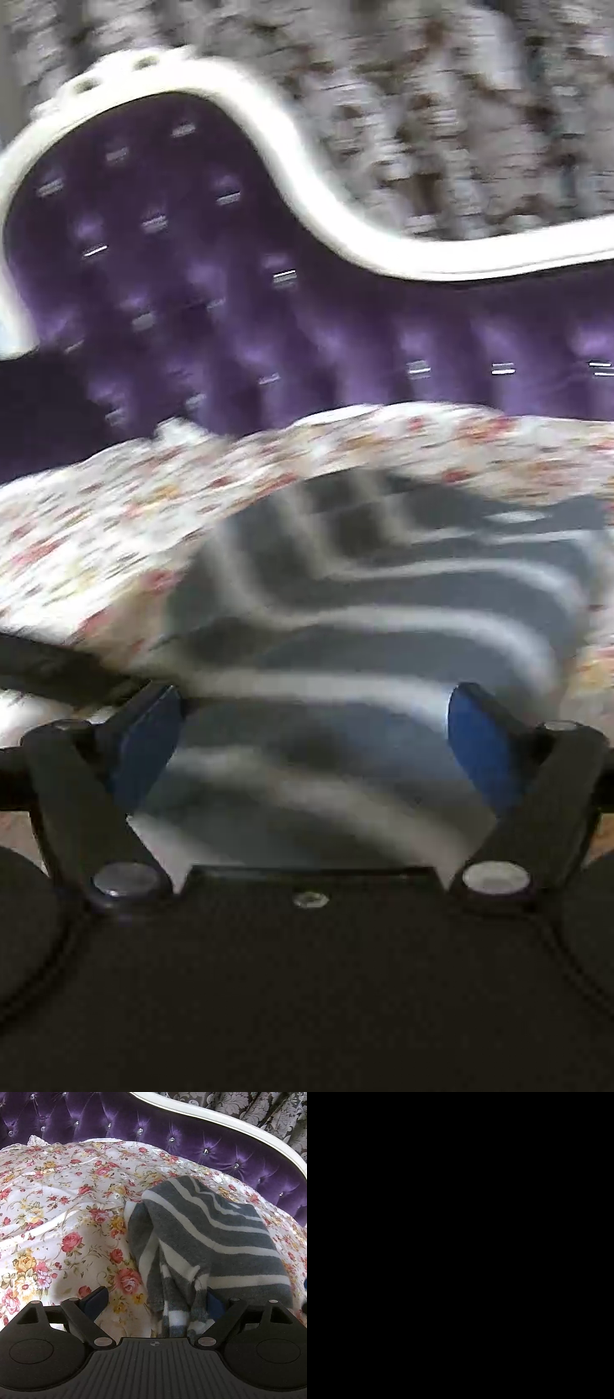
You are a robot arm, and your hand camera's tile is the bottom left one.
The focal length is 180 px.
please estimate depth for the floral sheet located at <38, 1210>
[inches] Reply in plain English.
The estimated depth of the floral sheet located at <38, 1210> from the camera is 7.3 inches.
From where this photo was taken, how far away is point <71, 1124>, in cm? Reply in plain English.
The z-distance from the camera to point <71, 1124> is 36.7 centimeters.
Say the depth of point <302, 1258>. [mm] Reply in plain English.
The depth of point <302, 1258> is 298 millimeters.
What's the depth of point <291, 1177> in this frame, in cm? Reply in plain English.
Relative to the camera, point <291, 1177> sits at a depth of 38.7 centimeters.
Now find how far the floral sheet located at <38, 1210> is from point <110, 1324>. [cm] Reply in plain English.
The 3D distance between point <110, 1324> and the floral sheet located at <38, 1210> comes to 16.5 centimeters.
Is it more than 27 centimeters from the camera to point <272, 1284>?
Nope
